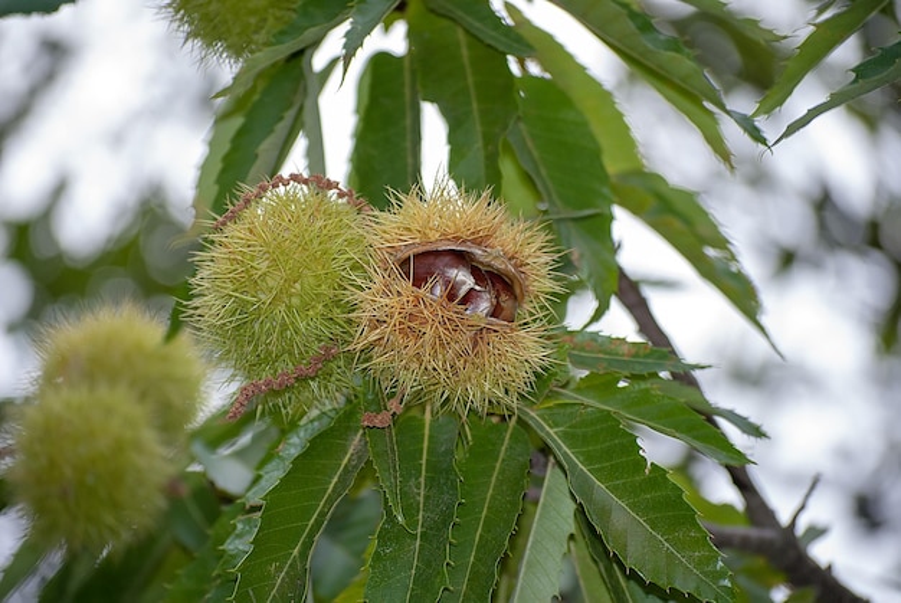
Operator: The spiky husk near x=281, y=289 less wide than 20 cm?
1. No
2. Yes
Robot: 2
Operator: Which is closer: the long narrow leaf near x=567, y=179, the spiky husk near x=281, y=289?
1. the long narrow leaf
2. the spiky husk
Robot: 2
